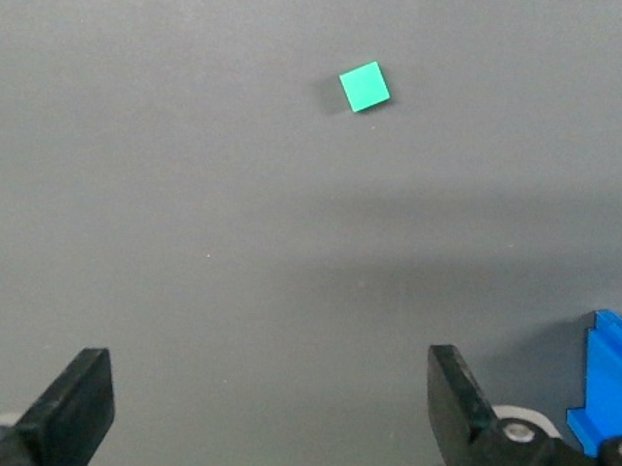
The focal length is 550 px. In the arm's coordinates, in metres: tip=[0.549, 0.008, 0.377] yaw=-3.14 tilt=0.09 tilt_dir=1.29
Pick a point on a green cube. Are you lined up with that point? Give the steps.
Green cube: at (365, 87)
Going straight down, the gripper lands at: (305, 172)
Error right in the image ≈ 0.057 m
Error up in the image ≈ 0.082 m
Image right, in the arm's axes = (cos(yaw), sin(yaw)) = (cos(-3.14), sin(-3.14)) = (-1.000, -0.002)
Image up, in the arm's axes = (-sin(yaw), cos(yaw)) = (0.002, -1.000)
Move = error right × image right + error up × image up = 0.057 × (-1.000, -0.002) + 0.082 × (0.002, -1.000) = (-0.057, -0.082) m
Target = tip + move = (0.549, 0.008) + (-0.057, -0.082) = (0.492, -0.074) m
Distance to move = √((-0.057)² + (-0.082)²) = 0.100 m
Lined up (within 0.02 m)? 0.100 ≥ 0.02, so no
